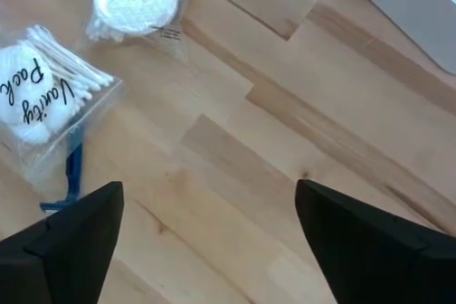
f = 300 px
Operator: remaining TCP advance to the blue razor at 71,171?
1. 0.07 m 2. 0.12 m 3. 0.04 m 4. 0.22 m
Robot: 2.
Operator: how far is the blue razor at 71,171 off the gripper centerline, left or right?
1. left by 0.11 m 2. right by 0.11 m
Robot: 1.
